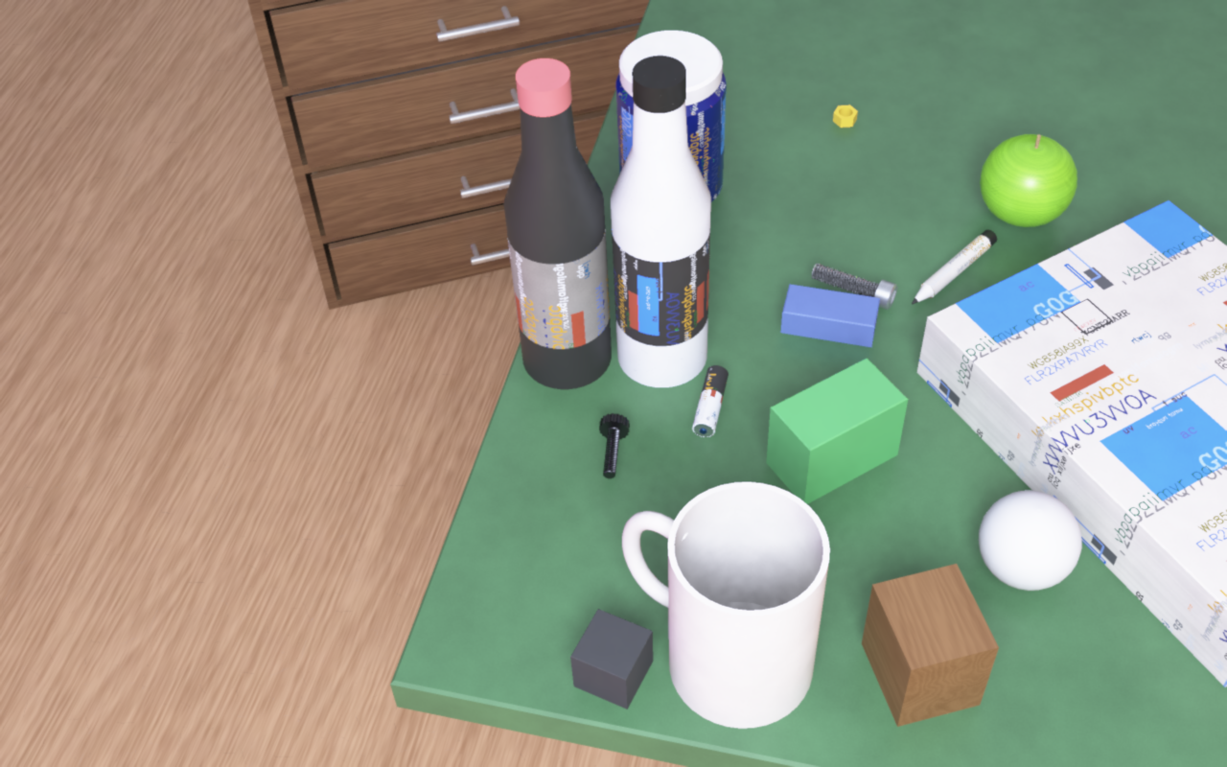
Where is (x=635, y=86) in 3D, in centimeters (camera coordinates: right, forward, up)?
(1.2, 79.1, 16.3)

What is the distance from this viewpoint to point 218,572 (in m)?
1.792

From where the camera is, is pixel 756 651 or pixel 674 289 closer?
pixel 756 651

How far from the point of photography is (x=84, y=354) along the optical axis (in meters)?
2.043

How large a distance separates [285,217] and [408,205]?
0.334 metres

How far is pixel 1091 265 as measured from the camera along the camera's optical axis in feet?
3.053

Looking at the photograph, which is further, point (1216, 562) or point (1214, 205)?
point (1214, 205)

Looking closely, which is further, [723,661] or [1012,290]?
[1012,290]

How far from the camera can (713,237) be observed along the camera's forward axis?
1038 mm

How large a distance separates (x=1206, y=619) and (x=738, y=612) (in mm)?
273

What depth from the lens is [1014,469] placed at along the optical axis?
0.889 m

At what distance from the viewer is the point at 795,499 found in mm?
743

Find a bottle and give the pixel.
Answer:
(660, 236)

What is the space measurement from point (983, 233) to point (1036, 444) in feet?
0.700

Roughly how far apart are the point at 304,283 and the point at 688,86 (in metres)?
1.260

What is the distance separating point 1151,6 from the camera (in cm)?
120.2

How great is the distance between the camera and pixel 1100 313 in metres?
0.902

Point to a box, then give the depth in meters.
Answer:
(830, 315), 0.954 meters

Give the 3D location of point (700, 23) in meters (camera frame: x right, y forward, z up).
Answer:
(0.073, 1.207, 0.302)
